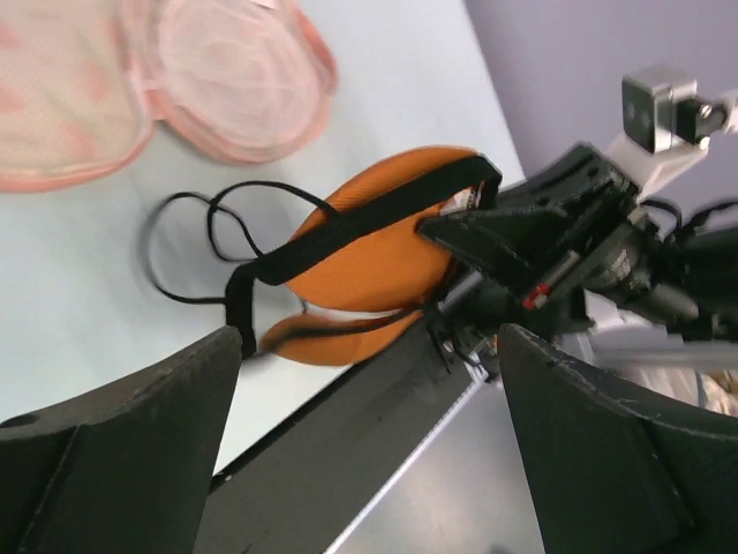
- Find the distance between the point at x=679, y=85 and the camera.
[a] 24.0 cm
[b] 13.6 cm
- [a]
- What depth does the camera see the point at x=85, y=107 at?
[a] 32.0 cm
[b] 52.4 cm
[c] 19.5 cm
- [a]
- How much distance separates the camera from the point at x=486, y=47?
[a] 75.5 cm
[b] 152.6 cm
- [a]
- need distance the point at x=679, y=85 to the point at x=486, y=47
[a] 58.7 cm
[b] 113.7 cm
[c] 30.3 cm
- [a]
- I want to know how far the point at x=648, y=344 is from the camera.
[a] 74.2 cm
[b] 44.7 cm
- [a]
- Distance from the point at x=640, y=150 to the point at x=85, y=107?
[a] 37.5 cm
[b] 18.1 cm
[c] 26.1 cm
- [a]
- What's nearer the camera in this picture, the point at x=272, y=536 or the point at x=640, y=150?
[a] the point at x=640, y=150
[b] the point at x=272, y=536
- [a]
